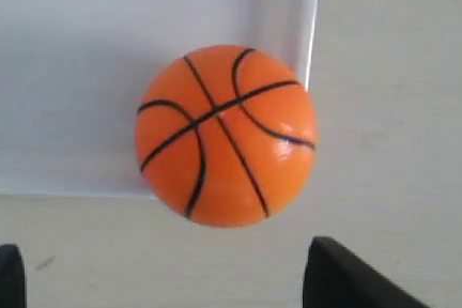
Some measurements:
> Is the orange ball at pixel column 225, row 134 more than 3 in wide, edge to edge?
No
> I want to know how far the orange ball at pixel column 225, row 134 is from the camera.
Estimated at 14.9 cm.
